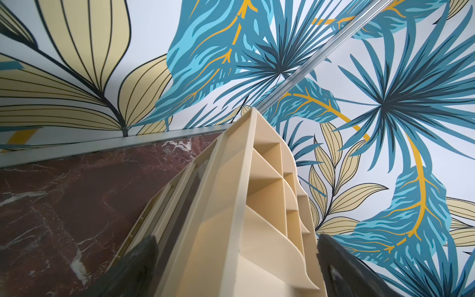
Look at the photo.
How far is the beige organizer near (x=236, y=260) from the end effector fingertips?
(A) 1.2 inches
(B) 0.7 inches
Answer:
B
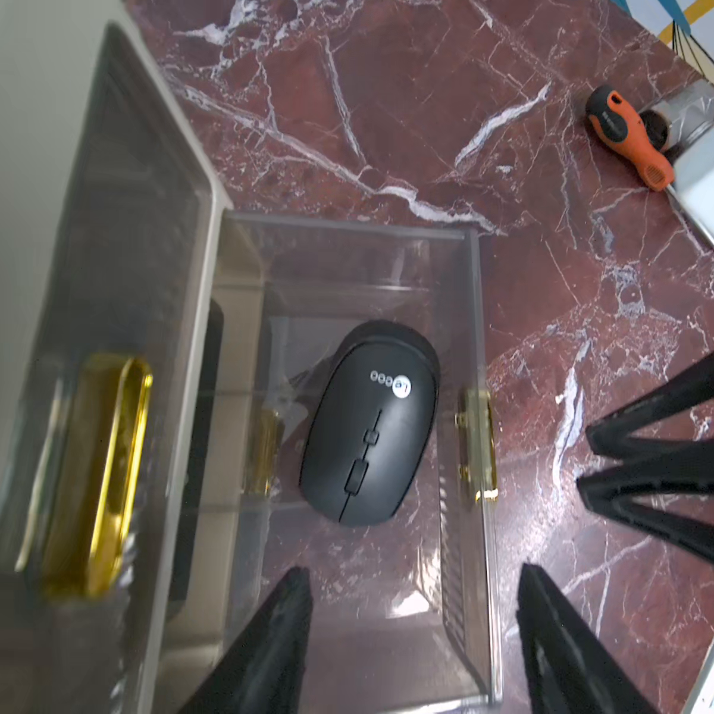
How far is the black mouse near (x=372, y=425) from the end effector fingertips?
(A) 3.9 inches
(B) 2.2 inches
Answer:
A
